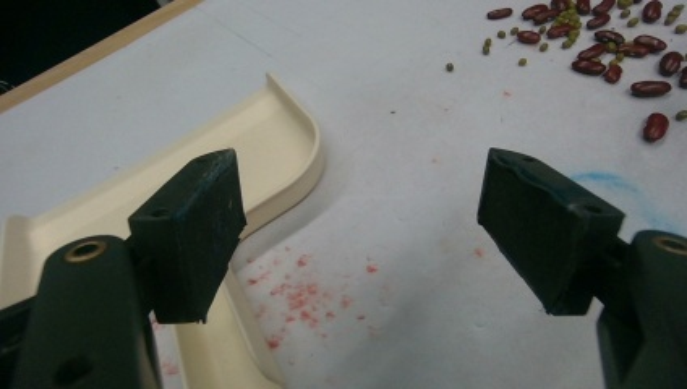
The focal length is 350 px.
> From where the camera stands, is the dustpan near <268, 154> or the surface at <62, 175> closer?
The dustpan near <268, 154>
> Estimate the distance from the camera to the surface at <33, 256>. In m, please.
0.196 metres
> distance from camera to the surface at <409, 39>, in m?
0.243 metres
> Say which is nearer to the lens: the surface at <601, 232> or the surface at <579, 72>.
The surface at <601, 232>
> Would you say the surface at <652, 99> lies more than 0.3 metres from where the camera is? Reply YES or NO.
NO
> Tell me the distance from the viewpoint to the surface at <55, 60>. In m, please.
1.421 metres
